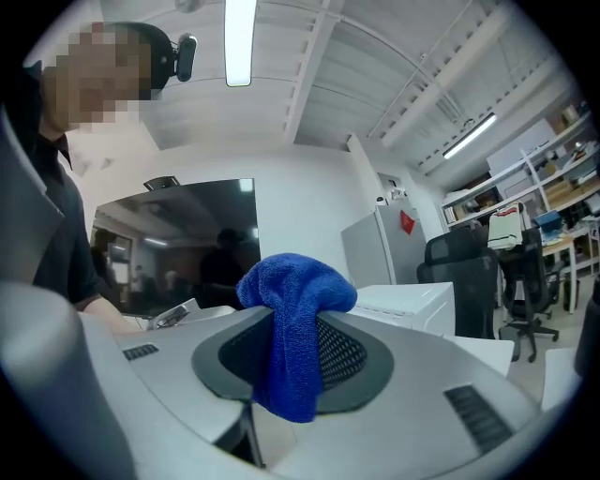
Point to the blue cloth, then give the depth in centimeters. Write 'null' for anything that's not in the picture.

(295, 329), 9 centimetres

